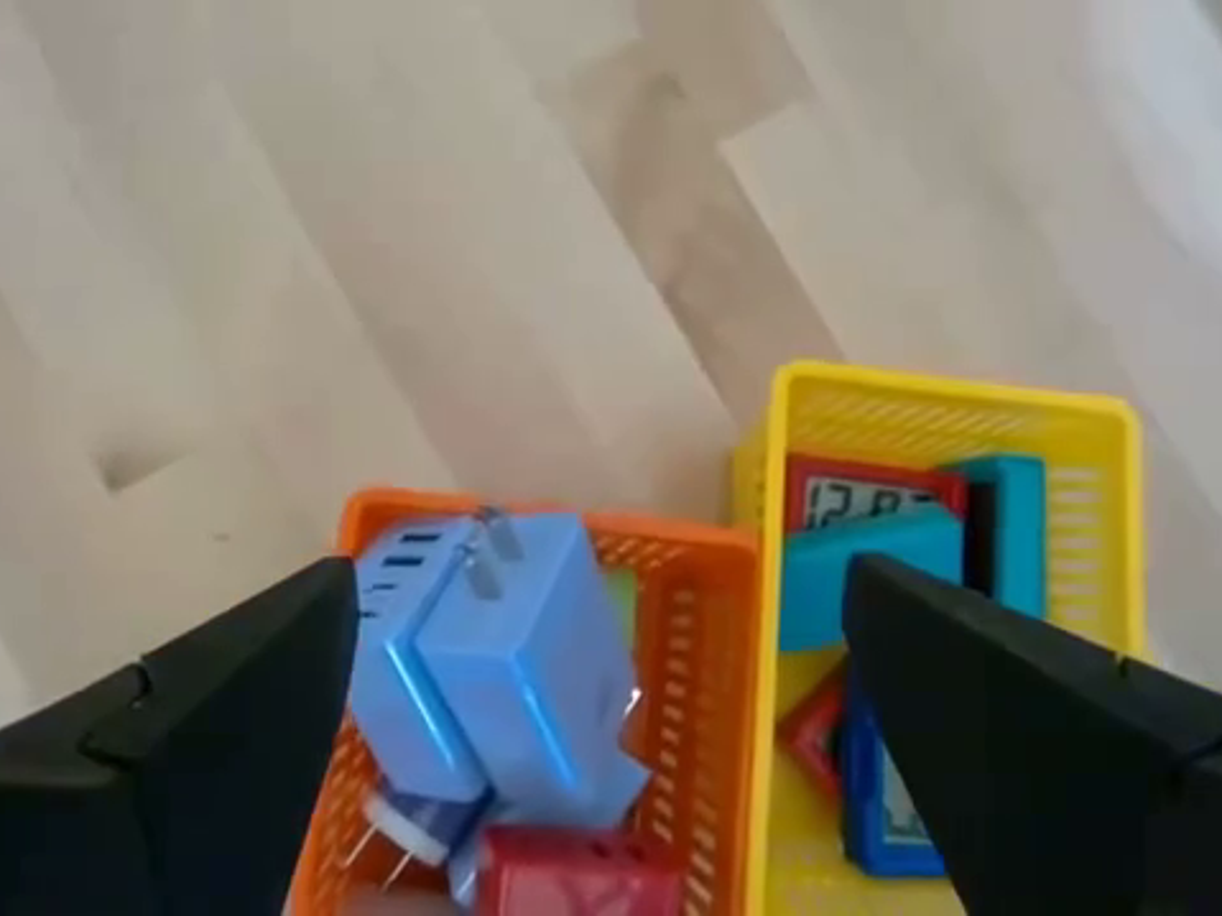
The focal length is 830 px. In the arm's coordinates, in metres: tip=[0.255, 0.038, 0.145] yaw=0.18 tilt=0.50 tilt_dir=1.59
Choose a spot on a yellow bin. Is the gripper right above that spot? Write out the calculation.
Yellow bin: at (1085, 519)
Spot straight below the gripper: (549, 583)
Gap right in the picture ≈ 0.167 m
Gap up in the picture ≈ 0.018 m
Picture right, in the arm's axes = (cos(yaw), sin(yaw)) = (cos(0.18), sin(0.18)) = (0.984, 0.179)
Picture up, in the arm's axes = (-sin(yaw), cos(yaw)) = (-0.179, 0.984)
Move = gap right × picture right + gap up × picture up = 0.167 × (0.984, 0.179) + 0.018 × (-0.179, 0.984) = (0.161, 0.048) m
Target = tip + move = (0.255, 0.038) + (0.161, 0.048) = (0.416, 0.086) m
Length of the move = √(0.161² + 0.048²) = 0.168 m
Lined up (within 0.02 m)? 0.168 ≥ 0.02, so no
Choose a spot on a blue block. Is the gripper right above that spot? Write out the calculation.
Blue block: at (498, 667)
Spot straight below the gripper: (549, 583)
Gap right in the picture ≈ -0.011 m
Gap up in the picture ≈ -0.017 m
Picture right, in the arm's axes = (cos(yaw), sin(yaw)) = (cos(0.18), sin(0.18)) = (0.984, 0.179)
Picture up, in the arm's axes = (-sin(yaw), cos(yaw)) = (-0.179, 0.984)
Move = gap right × picture right + gap up × picture up = -0.011 × (0.984, 0.179) + (-0.017) × (-0.179, 0.984) = (-0.008, -0.019) m
Target = tip + move = (0.255, 0.038) + (-0.008, -0.019) = (0.247, 0.019) m
Length of the move = √((-0.008)² + (-0.019)²) = 0.021 m
Lined up (within 0.02 m)? 0.021 ≥ 0.02, so no
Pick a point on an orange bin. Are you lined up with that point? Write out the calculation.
Orange bin: at (702, 667)
Spot straight below the gripper: (549, 583)
Gap right in the picture ≈ 0.051 m
Gap up in the picture ≈ -0.025 m
Picture right, in the arm's axes = (cos(yaw), sin(yaw)) = (cos(0.18), sin(0.18)) = (0.984, 0.179)
Picture up, in the arm's axes = (-sin(yaw), cos(yaw)) = (-0.179, 0.984)
Move = gap right × picture right + gap up × picture up = 0.051 × (0.984, 0.179) + (-0.025) × (-0.179, 0.984) = (0.055, -0.015) m
Target = tip + move = (0.255, 0.038) + (0.055, -0.015) = (0.310, 0.023) m
Length of the move = √(0.055² + (-0.015)²) = 0.057 m
Lined up (within 0.02 m)? 0.057 ≥ 0.02, so no
